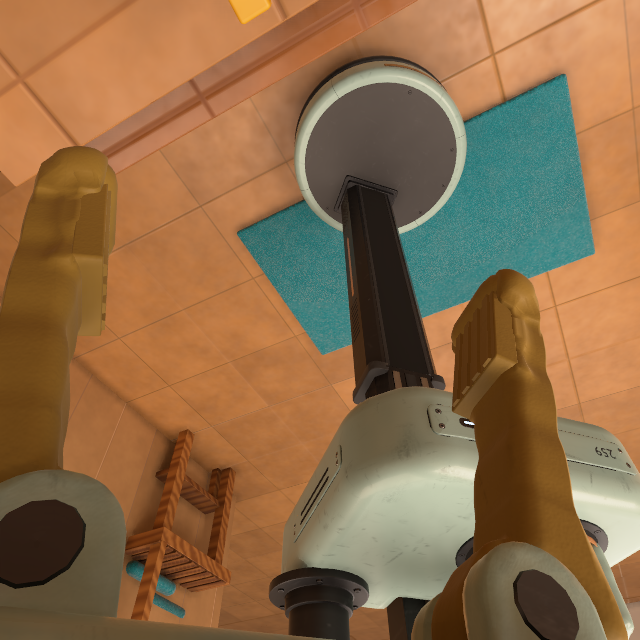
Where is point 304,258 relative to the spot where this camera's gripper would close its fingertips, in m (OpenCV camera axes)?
(-0.046, -0.182, 1.403)

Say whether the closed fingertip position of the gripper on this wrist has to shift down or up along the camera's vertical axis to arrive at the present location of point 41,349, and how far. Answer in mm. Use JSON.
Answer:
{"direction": "down", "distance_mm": 23}

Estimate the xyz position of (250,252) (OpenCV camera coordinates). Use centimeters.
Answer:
(-22.4, -21.8, 152.3)

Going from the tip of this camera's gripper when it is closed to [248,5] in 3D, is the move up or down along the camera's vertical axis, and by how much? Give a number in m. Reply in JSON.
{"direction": "up", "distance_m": 0.120}

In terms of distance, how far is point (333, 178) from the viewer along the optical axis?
1180 mm

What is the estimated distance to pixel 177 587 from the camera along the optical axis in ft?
6.268

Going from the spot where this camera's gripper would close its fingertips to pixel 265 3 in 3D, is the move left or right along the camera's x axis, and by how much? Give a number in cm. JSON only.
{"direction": "left", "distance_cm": 2.0}

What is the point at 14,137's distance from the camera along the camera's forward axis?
388mm

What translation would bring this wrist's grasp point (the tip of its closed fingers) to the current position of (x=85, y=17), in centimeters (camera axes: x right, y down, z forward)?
(-16.2, -19.7, 20.1)

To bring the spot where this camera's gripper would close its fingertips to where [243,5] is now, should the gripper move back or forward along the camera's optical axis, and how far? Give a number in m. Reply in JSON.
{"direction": "forward", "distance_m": 0.073}

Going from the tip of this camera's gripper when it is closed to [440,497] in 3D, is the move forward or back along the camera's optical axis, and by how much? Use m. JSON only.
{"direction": "forward", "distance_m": 0.191}

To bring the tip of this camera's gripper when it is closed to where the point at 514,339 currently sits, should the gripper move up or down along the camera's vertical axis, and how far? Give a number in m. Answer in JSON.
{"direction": "down", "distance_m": 0.023}

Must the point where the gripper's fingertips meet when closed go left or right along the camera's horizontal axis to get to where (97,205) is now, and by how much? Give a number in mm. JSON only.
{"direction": "left", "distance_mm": 44}

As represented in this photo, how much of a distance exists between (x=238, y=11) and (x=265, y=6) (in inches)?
0.48

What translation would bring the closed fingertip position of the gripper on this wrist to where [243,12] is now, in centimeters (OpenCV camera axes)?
(-3.0, -11.8, 7.4)

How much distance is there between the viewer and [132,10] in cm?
33.3

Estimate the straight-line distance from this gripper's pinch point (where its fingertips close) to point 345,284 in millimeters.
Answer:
1476

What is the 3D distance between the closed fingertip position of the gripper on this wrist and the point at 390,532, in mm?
292
